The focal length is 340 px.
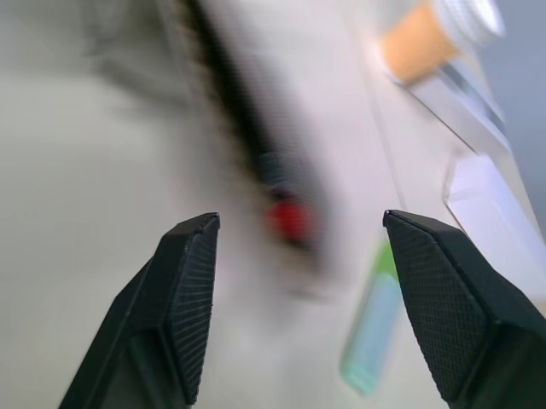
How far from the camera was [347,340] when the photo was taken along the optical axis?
0.723 feet

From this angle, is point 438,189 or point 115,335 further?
point 438,189

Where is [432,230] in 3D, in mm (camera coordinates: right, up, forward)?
(38, -6, 77)

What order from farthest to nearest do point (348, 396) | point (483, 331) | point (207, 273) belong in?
point (348, 396)
point (207, 273)
point (483, 331)

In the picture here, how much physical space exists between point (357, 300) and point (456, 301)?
184 millimetres

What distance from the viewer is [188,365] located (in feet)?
0.223

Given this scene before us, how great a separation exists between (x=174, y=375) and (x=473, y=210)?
15.29 inches

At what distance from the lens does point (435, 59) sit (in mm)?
351

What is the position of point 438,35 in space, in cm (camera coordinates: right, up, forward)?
(16.6, 16.5, 32.6)

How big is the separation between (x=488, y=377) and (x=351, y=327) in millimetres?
176

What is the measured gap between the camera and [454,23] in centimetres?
31.3

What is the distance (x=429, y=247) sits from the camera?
0.243ft

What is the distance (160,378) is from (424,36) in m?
0.384

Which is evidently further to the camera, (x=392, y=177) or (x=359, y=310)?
(x=392, y=177)

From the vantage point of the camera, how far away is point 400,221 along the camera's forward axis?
0.299 ft

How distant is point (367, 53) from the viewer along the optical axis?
388 millimetres

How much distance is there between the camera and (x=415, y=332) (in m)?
0.082

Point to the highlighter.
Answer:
[373, 328]

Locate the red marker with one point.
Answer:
(286, 213)
